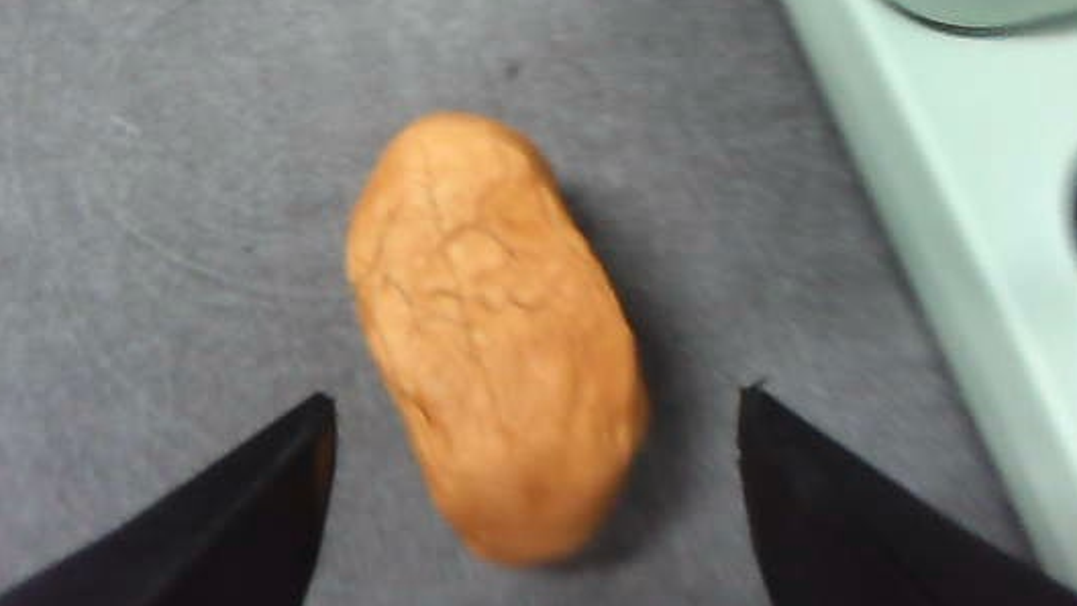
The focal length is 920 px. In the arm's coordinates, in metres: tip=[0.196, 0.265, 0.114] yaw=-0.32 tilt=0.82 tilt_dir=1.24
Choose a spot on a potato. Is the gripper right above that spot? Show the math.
Potato: at (502, 345)
Where the gripper would land: (534, 477)
Offset right in the picture ≈ -0.007 m
Offset up in the picture ≈ 0.023 m
Picture right, in the arm's axes = (cos(yaw), sin(yaw)) = (cos(-0.32), sin(-0.32)) = (0.949, -0.315)
Picture up, in the arm's axes = (-sin(yaw), cos(yaw)) = (0.315, 0.949)
Move = offset right × picture right + offset up × picture up = -0.007 × (0.949, -0.315) + 0.023 × (0.315, 0.949) = (0.001, 0.024) m
Target = tip + move = (0.196, 0.265) + (0.001, 0.024) = (0.197, 0.289) m
Distance to move = √(0.001² + 0.024²) = 0.024 m
Lined up (within 0.02 m)? 0.024 ≥ 0.02, so no
